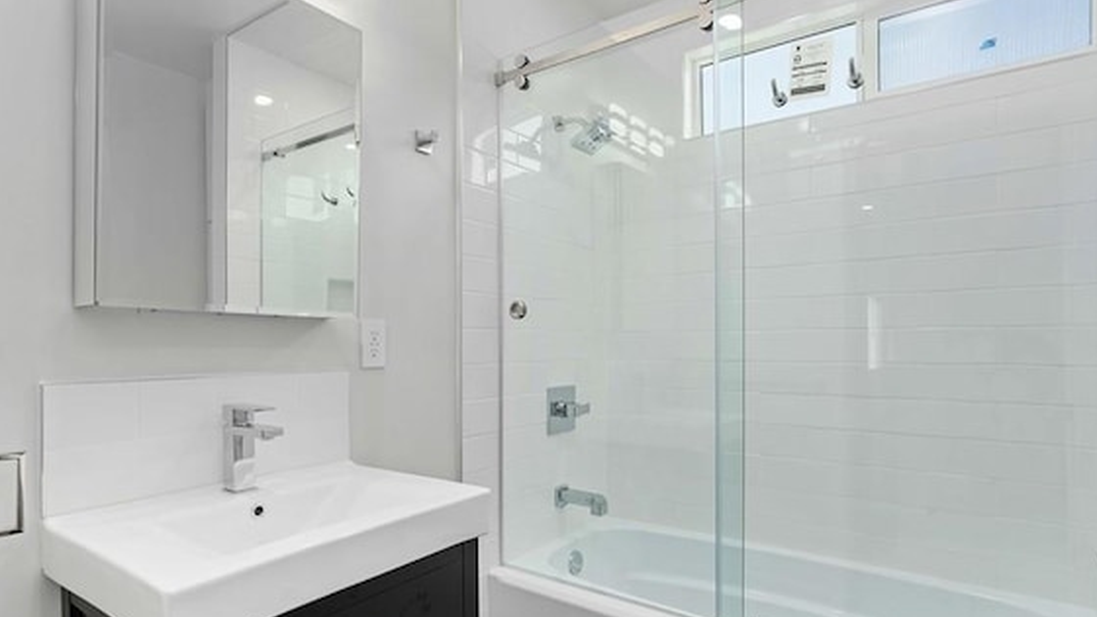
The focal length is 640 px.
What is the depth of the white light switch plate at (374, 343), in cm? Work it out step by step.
Edge pixels: (372, 318), (373, 369)
Real size: about 13.1 cm
Size in the image = sqrt((373 - 372)^2 + (369 - 318)^2) = 51 px
Distance = focal length * real size / size in the image = 640 * 13.1 / 51 = 164.4 cm
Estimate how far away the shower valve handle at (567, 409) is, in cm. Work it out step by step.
Edge pixels: (549, 409), (590, 409)
Real size: about 14.6 cm
Size in the image = 590 - 549 = 41 px
Distance = focal length * real size / size in the image = 640 * 14.6 / 41 = 227.9 cm
